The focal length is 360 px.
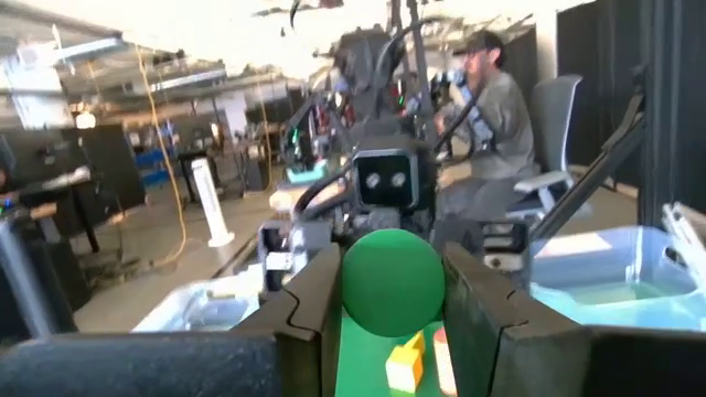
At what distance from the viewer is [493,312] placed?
6.7 centimetres

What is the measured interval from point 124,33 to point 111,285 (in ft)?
9.349

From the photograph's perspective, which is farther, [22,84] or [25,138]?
[22,84]

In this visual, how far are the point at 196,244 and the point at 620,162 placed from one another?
153.07 inches

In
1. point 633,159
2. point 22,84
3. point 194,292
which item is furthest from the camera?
point 22,84

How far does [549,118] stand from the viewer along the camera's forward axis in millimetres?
1782

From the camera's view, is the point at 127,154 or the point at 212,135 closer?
the point at 127,154

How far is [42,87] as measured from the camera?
4.343 metres

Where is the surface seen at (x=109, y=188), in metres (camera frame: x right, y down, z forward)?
(-2.661, -0.148, 3.843)

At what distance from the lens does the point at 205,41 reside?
4.673 m

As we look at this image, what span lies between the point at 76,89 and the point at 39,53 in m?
0.496

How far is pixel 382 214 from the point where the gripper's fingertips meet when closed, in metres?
0.132

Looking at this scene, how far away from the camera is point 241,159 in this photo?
5.022m

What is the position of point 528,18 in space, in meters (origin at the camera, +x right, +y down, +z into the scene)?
(1.743, -1.844, 3.562)

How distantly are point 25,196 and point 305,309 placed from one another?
13.727ft

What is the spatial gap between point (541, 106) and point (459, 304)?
81.58 inches

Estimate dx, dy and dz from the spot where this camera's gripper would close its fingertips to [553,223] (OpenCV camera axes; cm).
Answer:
(26.8, 1.1, 39.1)

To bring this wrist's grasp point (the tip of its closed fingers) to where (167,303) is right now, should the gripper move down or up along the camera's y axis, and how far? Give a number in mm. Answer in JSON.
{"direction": "down", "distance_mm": 135}

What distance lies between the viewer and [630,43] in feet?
8.496

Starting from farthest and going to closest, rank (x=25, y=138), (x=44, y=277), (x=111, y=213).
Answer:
(x=111, y=213), (x=25, y=138), (x=44, y=277)

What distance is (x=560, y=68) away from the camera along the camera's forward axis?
3.348 meters

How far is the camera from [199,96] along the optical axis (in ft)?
15.700

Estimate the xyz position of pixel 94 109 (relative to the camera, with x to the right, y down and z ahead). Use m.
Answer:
(-3.390, -1.195, 4.599)

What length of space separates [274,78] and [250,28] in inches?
27.52

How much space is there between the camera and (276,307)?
0.067 m

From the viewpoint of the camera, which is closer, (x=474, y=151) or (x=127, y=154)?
(x=474, y=151)

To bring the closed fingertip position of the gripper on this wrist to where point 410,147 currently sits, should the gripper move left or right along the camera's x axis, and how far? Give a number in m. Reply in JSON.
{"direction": "right", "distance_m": 0.025}
